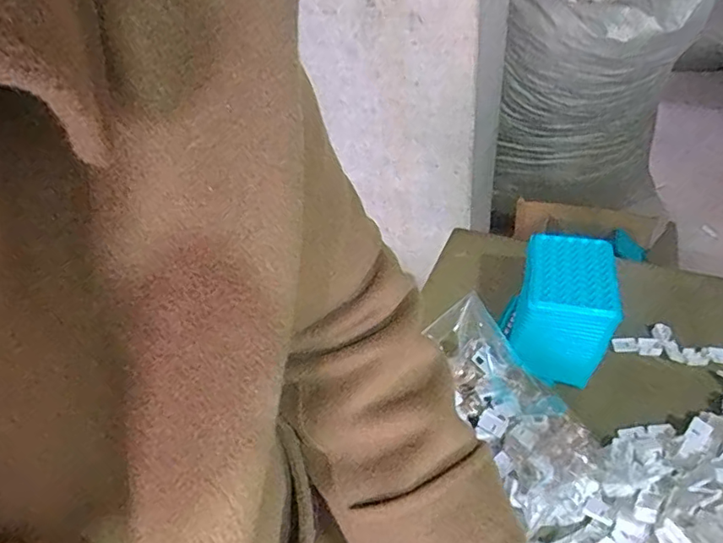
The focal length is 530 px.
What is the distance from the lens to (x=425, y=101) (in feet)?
3.67

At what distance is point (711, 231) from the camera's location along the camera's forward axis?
1.68 m

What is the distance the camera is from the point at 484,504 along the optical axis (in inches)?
11.33

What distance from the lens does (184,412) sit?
16.4 centimetres

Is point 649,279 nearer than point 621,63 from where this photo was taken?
Yes

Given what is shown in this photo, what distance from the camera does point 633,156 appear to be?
63.44 inches

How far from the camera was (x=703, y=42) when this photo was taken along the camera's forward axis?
7.420 ft

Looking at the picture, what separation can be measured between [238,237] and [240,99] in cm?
4.2

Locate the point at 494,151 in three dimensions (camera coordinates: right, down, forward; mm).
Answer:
(390, -350, 1552)

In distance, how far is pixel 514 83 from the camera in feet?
4.53

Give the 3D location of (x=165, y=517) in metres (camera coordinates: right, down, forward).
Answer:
(-0.061, 0.076, 0.165)

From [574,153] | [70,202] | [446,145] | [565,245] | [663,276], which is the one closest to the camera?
[70,202]

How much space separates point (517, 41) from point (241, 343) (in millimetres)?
1321

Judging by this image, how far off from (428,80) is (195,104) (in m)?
1.00

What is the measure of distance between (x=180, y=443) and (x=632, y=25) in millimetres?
1284

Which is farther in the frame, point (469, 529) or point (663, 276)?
point (663, 276)

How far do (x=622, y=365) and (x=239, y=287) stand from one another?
0.61 m

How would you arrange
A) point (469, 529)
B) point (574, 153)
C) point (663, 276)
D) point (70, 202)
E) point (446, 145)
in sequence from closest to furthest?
point (70, 202) < point (469, 529) < point (663, 276) < point (446, 145) < point (574, 153)

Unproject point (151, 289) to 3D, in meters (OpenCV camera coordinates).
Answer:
(-0.065, 0.006, 0.165)

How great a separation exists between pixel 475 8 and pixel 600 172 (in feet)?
3.01

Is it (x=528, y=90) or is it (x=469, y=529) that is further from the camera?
(x=528, y=90)

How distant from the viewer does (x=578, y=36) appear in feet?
3.83

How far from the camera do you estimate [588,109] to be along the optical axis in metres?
1.40
